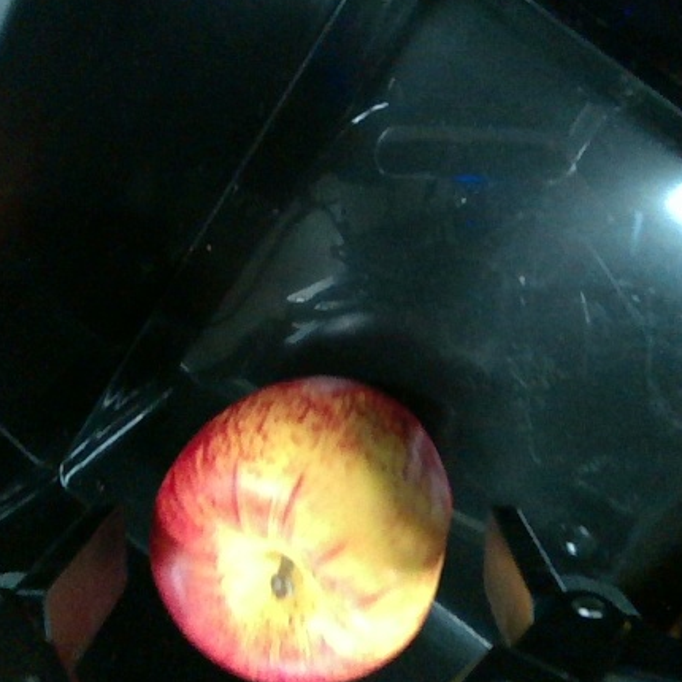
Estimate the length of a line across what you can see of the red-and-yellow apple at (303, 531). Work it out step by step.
Physical size ≈ 6.9 cm
Endpoints: (155, 506), (442, 556)
Size in the image = sqrt((442 - 155)^2 + (556 - 506)^2) = 291 px
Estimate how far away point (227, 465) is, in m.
0.136
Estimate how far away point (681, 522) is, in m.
0.180
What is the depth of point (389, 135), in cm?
17.3
